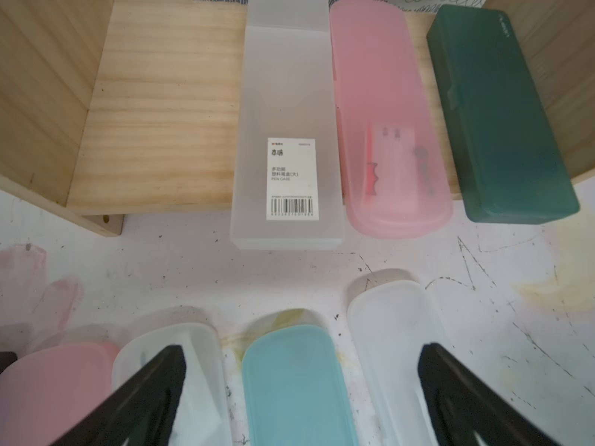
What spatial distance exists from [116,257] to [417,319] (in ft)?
0.91

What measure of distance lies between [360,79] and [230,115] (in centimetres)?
11.0

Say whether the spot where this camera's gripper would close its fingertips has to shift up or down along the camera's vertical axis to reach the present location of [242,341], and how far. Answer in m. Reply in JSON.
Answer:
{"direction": "down", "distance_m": 0.045}

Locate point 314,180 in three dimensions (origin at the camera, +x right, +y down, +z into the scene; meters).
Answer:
(0.011, -0.026, 0.161)

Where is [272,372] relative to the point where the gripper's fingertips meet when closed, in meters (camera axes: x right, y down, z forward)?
(-0.021, 0.059, 0.098)

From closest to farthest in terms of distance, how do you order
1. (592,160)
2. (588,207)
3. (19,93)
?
(19,93), (592,160), (588,207)

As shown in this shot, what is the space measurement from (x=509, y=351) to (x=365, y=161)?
0.707 feet

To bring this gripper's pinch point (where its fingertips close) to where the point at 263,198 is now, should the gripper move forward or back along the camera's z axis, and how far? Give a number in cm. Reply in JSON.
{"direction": "forward", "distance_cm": 5.9}

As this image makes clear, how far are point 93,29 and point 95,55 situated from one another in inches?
0.74

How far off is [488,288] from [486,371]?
70 mm

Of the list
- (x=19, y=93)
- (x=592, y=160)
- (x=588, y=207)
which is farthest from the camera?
(x=588, y=207)

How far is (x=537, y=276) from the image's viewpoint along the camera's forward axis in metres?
0.25

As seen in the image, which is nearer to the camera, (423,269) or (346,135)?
(346,135)

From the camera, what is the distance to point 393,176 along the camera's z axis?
0.17 m

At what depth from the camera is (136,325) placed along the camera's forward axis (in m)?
0.21

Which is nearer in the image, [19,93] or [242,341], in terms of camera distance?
[19,93]

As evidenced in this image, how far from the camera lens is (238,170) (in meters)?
0.16

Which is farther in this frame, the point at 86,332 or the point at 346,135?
the point at 86,332

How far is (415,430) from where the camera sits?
0.665 ft

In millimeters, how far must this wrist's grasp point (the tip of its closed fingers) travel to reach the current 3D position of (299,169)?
104

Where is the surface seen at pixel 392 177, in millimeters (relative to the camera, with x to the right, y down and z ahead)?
(67, -31, 175)

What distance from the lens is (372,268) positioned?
0.792 ft

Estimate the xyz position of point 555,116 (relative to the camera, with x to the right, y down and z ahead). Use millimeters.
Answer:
(211, -82, 199)

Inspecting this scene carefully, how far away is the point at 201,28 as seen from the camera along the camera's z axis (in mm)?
228

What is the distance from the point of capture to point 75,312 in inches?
8.27

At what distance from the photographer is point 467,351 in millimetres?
224

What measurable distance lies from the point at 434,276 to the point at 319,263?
4.50 inches
